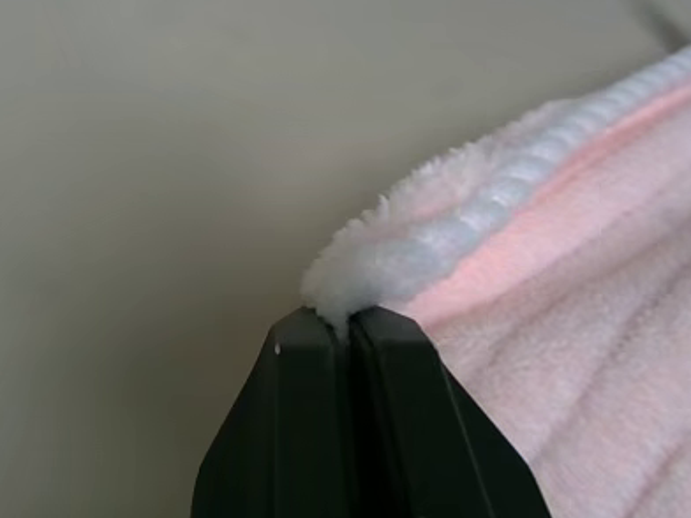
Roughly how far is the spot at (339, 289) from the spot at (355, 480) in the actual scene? 0.032 meters
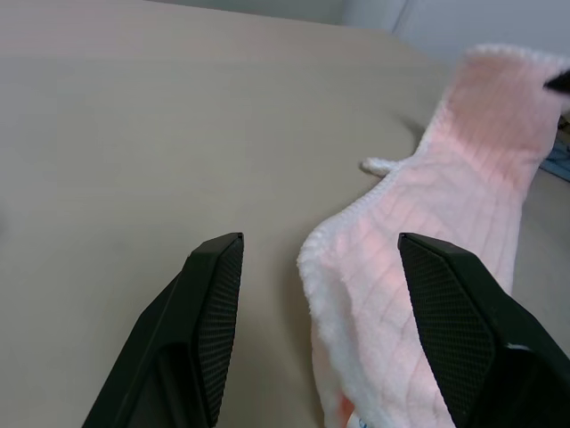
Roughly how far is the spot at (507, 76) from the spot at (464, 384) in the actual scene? 0.369 meters
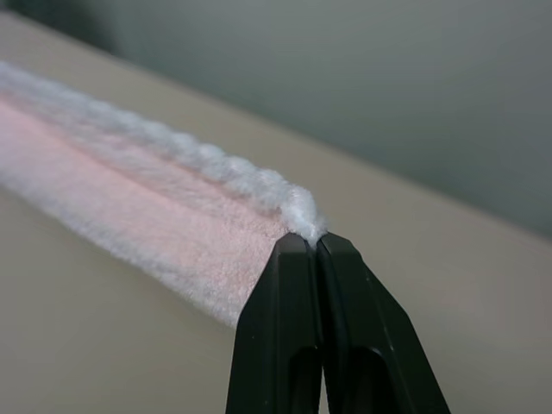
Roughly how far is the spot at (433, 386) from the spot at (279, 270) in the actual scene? 0.034 meters
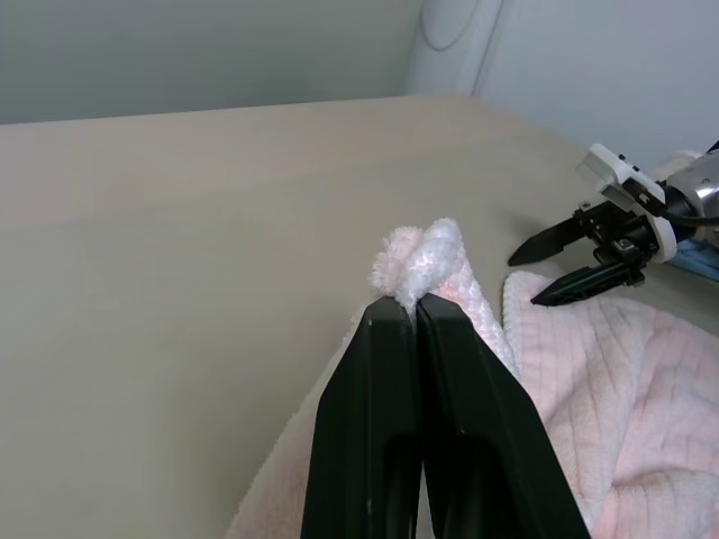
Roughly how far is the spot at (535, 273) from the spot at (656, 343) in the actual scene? 0.108 meters
